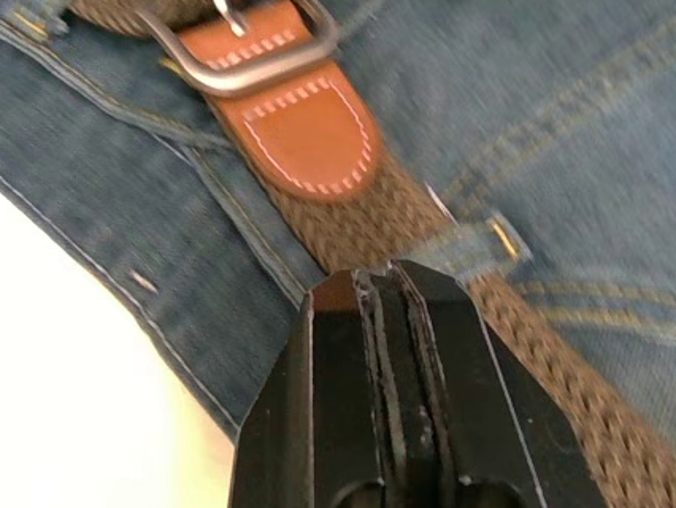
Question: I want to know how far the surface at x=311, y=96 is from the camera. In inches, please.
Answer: Approximately 4.7 inches

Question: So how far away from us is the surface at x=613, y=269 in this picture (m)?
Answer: Approximately 0.120 metres

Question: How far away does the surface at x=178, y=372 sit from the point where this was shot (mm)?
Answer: Approximately 112 millimetres

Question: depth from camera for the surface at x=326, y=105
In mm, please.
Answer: Approximately 120 millimetres

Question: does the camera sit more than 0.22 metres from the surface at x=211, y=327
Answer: No

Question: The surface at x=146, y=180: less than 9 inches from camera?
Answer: Yes

